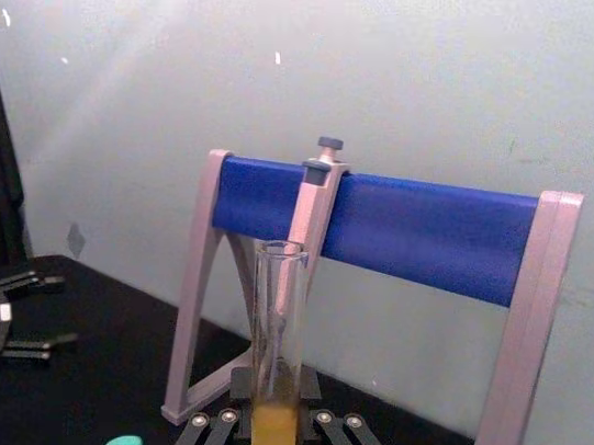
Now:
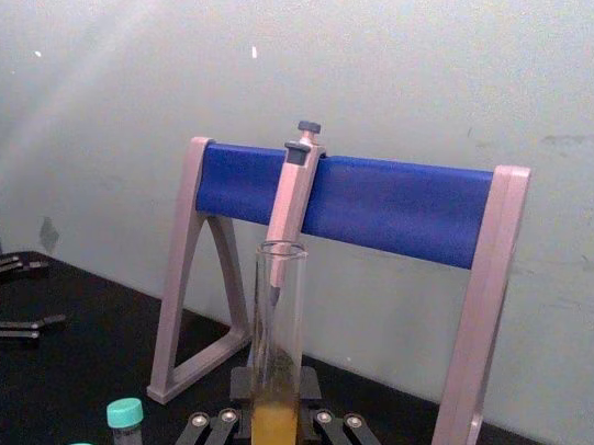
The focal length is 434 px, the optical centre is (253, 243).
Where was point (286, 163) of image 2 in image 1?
[304, 183]
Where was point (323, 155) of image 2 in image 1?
[345, 172]
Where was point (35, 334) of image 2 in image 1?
[46, 355]
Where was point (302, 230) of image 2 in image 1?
[322, 253]
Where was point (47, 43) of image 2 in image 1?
[74, 49]
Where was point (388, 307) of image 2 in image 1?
[417, 332]
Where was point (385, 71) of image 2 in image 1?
[419, 79]
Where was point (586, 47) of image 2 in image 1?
out of view
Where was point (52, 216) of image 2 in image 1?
[79, 222]
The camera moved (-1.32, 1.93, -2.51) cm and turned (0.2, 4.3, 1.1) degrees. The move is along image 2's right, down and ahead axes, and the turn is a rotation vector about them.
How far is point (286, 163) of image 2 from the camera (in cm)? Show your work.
Match in image 1: (304, 183)
Lens distortion: small
Corrected for the turn = (304, 183) rotated by (-0.2, -4.3, -1.1) degrees = (270, 184)
Shift in y = 184 − 163 = 21 px
Pixels from centre = 184 − 243 = -59 px
Depth = (focal length × move down − pixels from centre × move ahead) / shift = (434 × 1.93 − (-59) × (-2.51)) / 21 = (837.62 − 148.09) / 21 = 689.53 / 21 = 32.8 cm
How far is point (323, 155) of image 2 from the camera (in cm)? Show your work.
Match in image 1: (345, 172)
Lens distortion: small
Corrected for the turn = (345, 172) rotated by (-0.2, -4.3, -1.1) degrees = (310, 173)
Shift in y = 173 − 155 = 18 px
Pixels from centre = 173 − 243 = -70 px
Depth = (focal length × move down − pixels from centre × move ahead) / shift = (434 × 1.93 − (-70) × (-2.51)) / 18 = (837.62 − 175.7) / 18 = 661.92 / 18 = 36.8 cm
